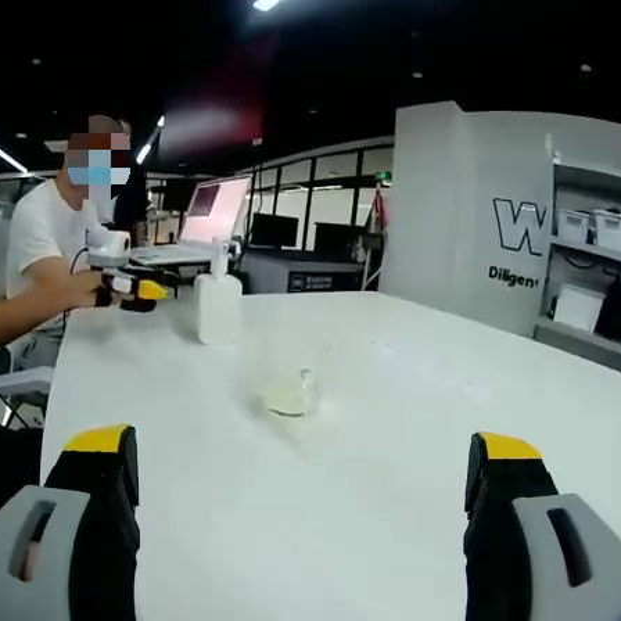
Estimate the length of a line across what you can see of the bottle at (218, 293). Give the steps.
Real size ≈ 8.3 cm
Edges: (194, 293), (240, 293)
Apparent size = 240 - 194 = 46 px
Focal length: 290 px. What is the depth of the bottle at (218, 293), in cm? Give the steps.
Depth = focal length · real size / apparent size = 290 · 8.3 / 46 = 52.3 cm
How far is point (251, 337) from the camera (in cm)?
57.4
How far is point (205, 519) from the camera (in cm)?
16.4
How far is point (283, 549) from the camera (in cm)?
14.6
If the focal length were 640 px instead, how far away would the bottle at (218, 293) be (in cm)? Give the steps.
Depth = focal length · real size / apparent size = 640 · 8.3 / 46 = 115.5 cm
